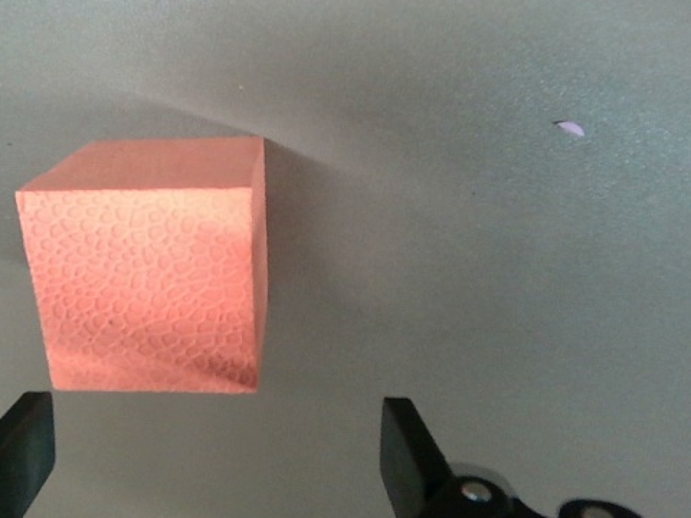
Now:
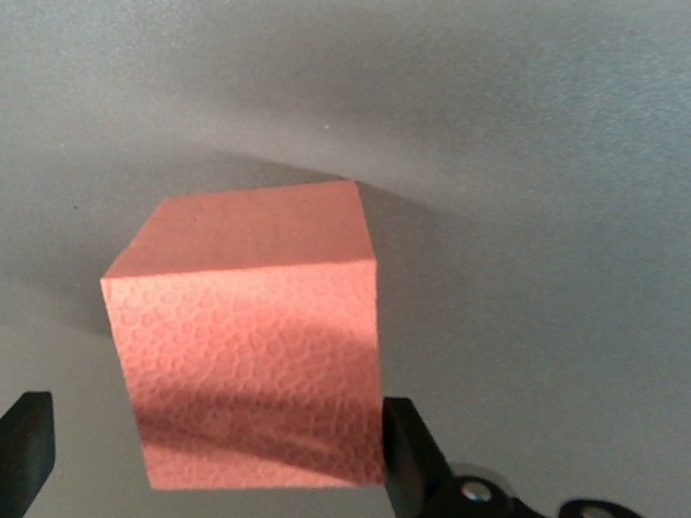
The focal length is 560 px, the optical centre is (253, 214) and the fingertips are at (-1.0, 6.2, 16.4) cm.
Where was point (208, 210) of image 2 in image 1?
[126, 151]
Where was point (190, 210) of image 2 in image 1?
[111, 150]
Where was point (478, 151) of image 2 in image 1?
[372, 120]
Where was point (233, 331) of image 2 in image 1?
[129, 245]
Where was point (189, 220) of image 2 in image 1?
[107, 156]
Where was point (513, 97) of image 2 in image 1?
[404, 74]
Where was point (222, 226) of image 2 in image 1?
[134, 161]
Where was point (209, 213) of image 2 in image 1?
[126, 153]
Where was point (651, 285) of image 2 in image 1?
[515, 252]
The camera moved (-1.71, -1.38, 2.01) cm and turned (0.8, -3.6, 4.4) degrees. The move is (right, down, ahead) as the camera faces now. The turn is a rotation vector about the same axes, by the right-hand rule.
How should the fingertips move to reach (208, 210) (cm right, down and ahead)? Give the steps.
In image 1: (126, 151)
Lens distortion: small
Without the rotation = (126, 151) rotated by (-0.8, 3.6, -4.4) degrees = (159, 168)
Parallax in x = 159 - 208 = -49 px
Pixels from centre = 159 - 253 = -94 px
Depth = (focal length · move right - pixels from centre · move ahead) / parallax = (560 · (-1.71) - (-94) · 2.01) / (-49) = (-957.6 - (-188.94)) / (-49) = -768.66 / (-49) = 15.7 cm
Right of the camera = (x - centre x) · depth / focal length = (208 - 253) · 15.7 / 560 = -1.3 cm
Down from the camera = (y - centre y) · depth / focal length = (210 - 214) · 15.7 / 560 = -0.1 cm
From the fingertips = (right, down, depth) - fingertips = (-1.3, -0.1, 15.7) - (-1.0, 6.2, 16.4) = (-0.3, -6.3, -0.7) cm
Between the fingers? no
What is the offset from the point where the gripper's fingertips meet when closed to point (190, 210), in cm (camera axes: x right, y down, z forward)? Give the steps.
In image 1: (111, 150)
Lens distortion: small
Without the rotation = (111, 150) rotated by (-0.8, 3.6, -4.4) degrees = (144, 168)
Parallax in x = 144 - 190 = -46 px
Pixels from centre = 144 - 253 = -109 px
Depth = (focal length · move right - pixels from centre · move ahead) / parallax = (560 · (-1.71) - (-109) · 2.01) / (-46) = (-957.6 - (-219.09)) / (-46) = -738.51 / (-46) = 16.1 cm
Right of the camera = (x - centre x) · depth / focal length = (190 - 253) · 16.1 / 560 = -1.8 cm
Down from the camera = (y - centre y) · depth / focal length = (210 - 214) · 16.1 / 560 = -0.1 cm
From the fingertips = (right, down, depth) - fingertips = (-1.8, -0.1, 16.1) - (-1.0, 6.2, 16.4) = (-0.8, -6.3, -0.3) cm
Between the fingers? no
